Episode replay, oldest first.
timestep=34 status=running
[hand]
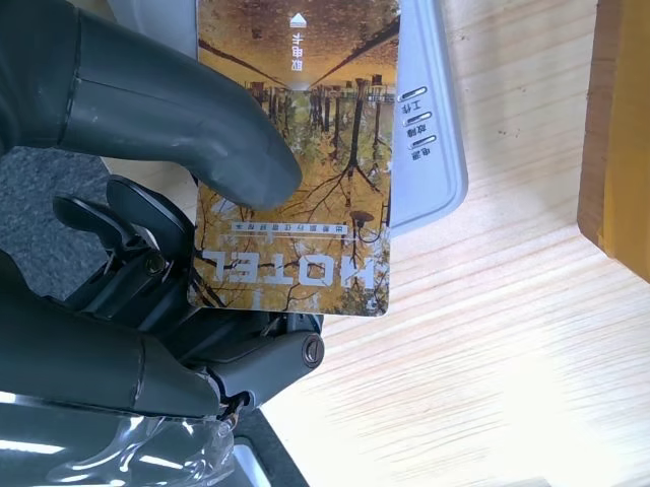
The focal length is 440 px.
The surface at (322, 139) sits 127 millimetres from the camera.
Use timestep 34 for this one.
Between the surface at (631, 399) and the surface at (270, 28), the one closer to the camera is the surface at (270, 28).
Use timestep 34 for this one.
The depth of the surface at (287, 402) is 250 millimetres.
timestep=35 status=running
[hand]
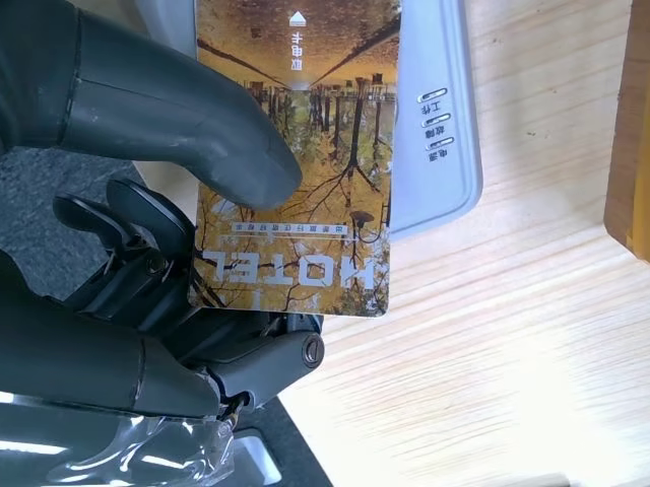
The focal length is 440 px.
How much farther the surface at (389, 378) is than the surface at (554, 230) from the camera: 33 millimetres.
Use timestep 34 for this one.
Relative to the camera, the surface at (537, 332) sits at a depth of 247 millimetres.
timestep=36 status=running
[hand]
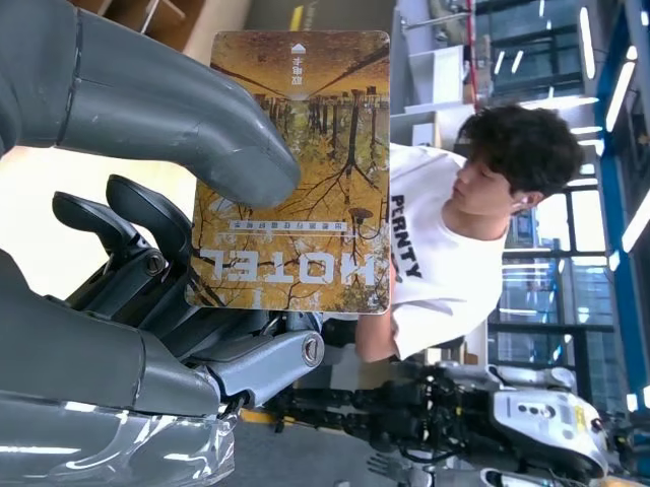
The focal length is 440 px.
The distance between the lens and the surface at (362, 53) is 127 millimetres.
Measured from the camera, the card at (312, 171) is 123 millimetres away.
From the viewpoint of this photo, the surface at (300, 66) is 126 millimetres away.
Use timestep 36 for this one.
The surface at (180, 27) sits 340 millimetres from the camera.
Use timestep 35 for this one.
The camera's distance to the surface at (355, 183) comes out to 126 millimetres.
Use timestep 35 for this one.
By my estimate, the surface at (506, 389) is 254 millimetres from the camera.
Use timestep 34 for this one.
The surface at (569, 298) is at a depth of 239 millimetres.
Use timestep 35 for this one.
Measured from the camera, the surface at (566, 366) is 249 millimetres away.
